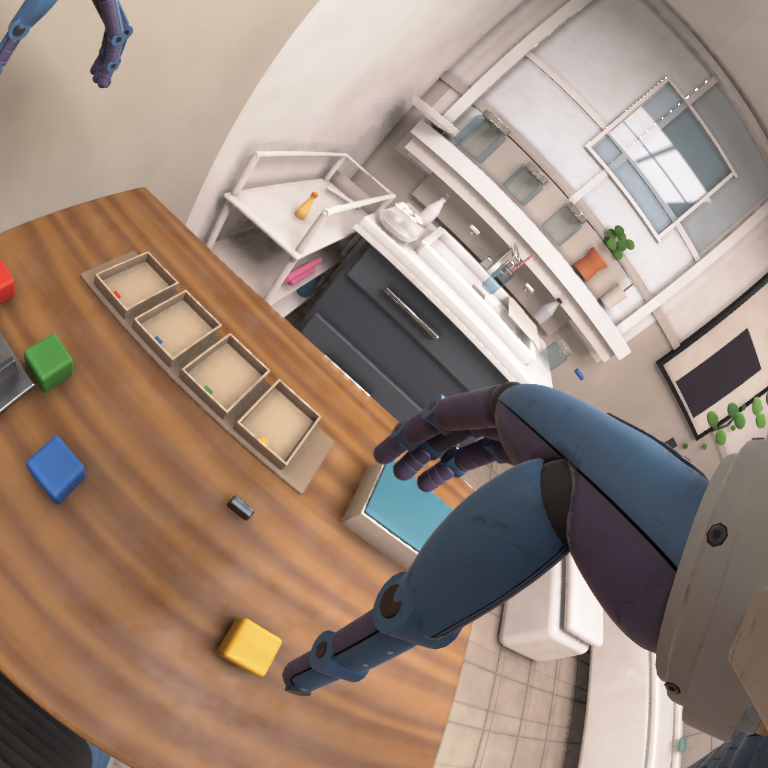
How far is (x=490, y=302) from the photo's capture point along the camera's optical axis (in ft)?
4.776

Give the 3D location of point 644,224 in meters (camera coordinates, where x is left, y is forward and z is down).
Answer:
(-1.318, 1.391, -0.807)

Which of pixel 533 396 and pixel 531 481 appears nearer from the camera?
pixel 531 481

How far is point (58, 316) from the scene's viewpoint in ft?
0.994

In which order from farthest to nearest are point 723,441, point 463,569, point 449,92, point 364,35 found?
1. point 449,92
2. point 723,441
3. point 364,35
4. point 463,569

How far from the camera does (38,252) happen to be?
30.7 centimetres

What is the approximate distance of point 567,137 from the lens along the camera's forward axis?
1.311 m

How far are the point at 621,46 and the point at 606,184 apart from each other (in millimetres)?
775

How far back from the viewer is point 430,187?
5.393 ft

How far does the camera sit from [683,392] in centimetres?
173.1

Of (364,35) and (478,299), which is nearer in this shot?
(364,35)

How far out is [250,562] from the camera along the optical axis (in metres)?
0.326

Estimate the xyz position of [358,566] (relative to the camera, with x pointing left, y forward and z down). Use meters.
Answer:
(0.031, 0.403, 0.221)

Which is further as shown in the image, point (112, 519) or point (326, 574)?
point (326, 574)

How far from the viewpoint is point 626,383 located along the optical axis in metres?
1.875

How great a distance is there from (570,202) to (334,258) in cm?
115.1

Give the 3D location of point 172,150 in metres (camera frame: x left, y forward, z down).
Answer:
(0.459, 0.584, -0.507)

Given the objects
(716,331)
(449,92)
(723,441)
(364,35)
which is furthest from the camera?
(716,331)

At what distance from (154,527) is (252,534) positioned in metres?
0.105

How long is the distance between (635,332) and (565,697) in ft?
7.264

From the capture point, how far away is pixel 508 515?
0.078 metres

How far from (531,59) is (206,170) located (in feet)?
5.128

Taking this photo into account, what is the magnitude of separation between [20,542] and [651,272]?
2292 millimetres
